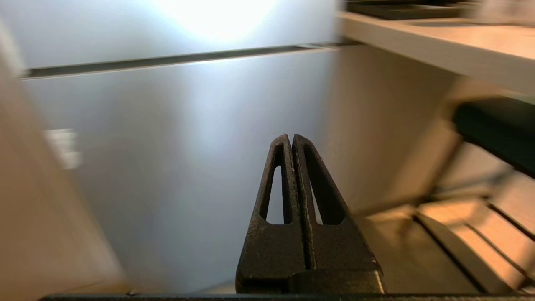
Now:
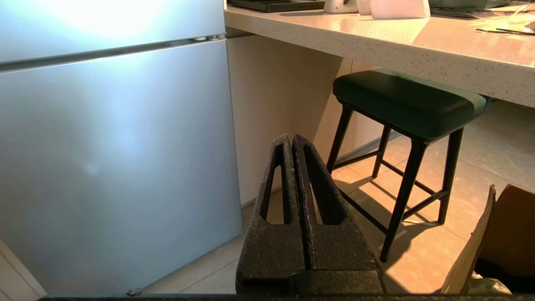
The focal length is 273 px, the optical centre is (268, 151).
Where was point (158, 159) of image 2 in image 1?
[240, 167]
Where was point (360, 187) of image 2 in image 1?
[456, 231]
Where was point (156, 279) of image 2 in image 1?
[217, 281]
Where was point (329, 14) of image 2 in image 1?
[476, 25]
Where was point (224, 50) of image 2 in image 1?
[329, 60]
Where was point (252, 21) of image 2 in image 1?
[370, 29]
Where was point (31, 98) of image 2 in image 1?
[138, 95]
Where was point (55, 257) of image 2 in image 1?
[135, 243]
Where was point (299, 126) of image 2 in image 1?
[393, 149]
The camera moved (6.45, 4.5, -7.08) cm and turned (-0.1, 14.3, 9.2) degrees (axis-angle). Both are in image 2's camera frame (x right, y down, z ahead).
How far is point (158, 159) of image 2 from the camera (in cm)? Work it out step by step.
Match in image 1: (240, 167)
Lens distortion: small
Without the rotation = (240, 167) rotated by (0.1, -14.3, -9.2) degrees = (171, 178)
Disparity in y = 178 - 159 = 19 px
Pixels from centre = 178 - 151 = 27 px
Depth = (focal length × move down - pixels from centre × move ahead) / disparity = (273 × 4.5 - 27 × (-7.08)) / 19 = (1228.5 - (-191.16)) / 19 = 1419.66 / 19 = 74.7 cm
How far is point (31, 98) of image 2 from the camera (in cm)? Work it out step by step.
Match in image 1: (138, 95)
Lens distortion: small
Without the rotation = (138, 95) rotated by (0.1, -14.3, -9.2) degrees = (32, 116)
Disparity in y = 116 - 98 = 18 px
Pixels from centre = 116 - 151 = -35 px
Depth = (focal length × move down - pixels from centre × move ahead) / disparity = (273 × 4.5 - (-35) × (-7.08)) / 18 = (1228.5 - 247.8) / 18 = 980.7 / 18 = 54.5 cm
